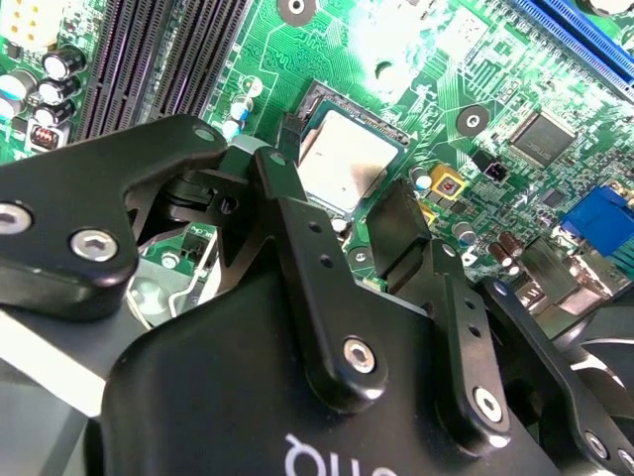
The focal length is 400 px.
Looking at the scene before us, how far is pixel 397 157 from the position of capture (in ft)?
0.50

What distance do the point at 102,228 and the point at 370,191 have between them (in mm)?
110

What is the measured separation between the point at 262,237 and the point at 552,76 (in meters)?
0.12

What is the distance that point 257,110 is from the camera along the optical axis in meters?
0.14

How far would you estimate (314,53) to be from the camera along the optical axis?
0.13 m

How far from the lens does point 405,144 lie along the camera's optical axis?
0.15 metres

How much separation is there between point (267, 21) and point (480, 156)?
0.09 meters

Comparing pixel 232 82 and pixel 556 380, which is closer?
pixel 556 380

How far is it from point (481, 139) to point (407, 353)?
10.2 centimetres

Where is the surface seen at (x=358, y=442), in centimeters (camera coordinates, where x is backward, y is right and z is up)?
(-6.1, 0.7, -3.2)

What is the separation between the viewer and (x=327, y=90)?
13.6 cm

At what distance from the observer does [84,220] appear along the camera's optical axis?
0.07 metres

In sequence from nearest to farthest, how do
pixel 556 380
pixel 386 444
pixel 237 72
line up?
pixel 386 444 < pixel 556 380 < pixel 237 72

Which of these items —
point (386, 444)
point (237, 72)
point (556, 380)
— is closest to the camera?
point (386, 444)

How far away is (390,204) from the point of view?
0.15 meters

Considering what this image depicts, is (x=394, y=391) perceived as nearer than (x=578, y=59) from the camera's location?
Yes

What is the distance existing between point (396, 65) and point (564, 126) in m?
0.07

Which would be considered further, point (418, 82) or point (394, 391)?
point (418, 82)

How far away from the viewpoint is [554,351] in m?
0.11

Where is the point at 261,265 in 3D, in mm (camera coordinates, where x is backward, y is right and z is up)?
(-96, -13, -7)

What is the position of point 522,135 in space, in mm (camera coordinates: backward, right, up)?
(-149, 80, 39)

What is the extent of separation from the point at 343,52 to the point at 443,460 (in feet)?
0.39

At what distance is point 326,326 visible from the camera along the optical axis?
0.226ft
